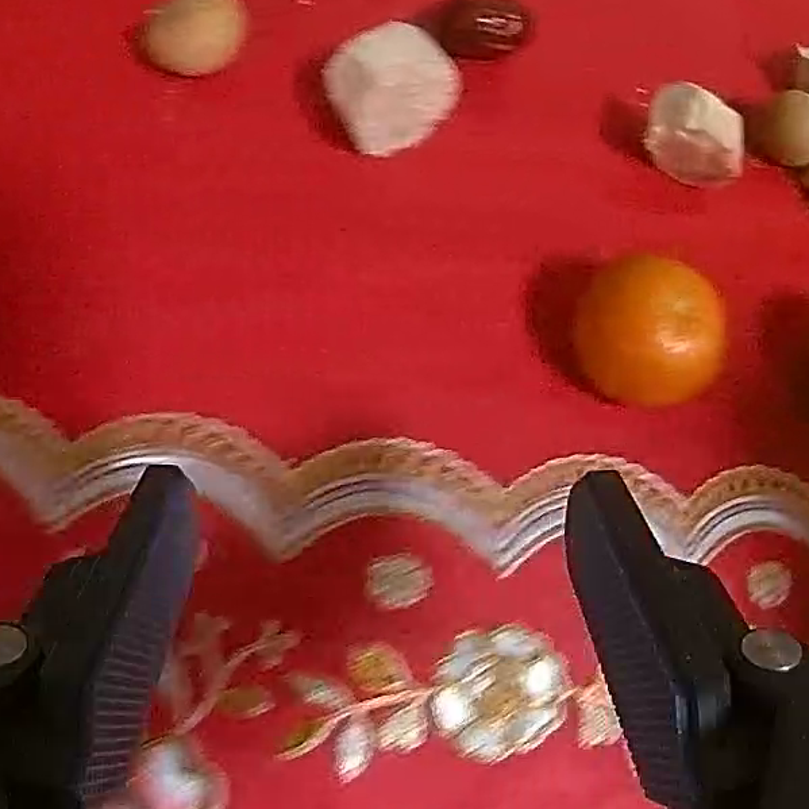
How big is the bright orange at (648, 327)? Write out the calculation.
True size ≈ 3.4 cm
Edges: (648, 254), (648, 407)
Apparent size = 407 - 254 = 153 px
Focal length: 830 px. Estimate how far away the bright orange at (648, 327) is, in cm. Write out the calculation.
Depth = focal length · true size / apparent size = 830 · 3.4 / 153 = 18.4 cm
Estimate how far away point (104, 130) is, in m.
0.20
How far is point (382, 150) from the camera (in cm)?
20.9
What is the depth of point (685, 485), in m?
0.18
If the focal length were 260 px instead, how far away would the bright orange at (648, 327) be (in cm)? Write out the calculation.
Depth = focal length · true size / apparent size = 260 · 3.4 / 153 = 5.8 cm
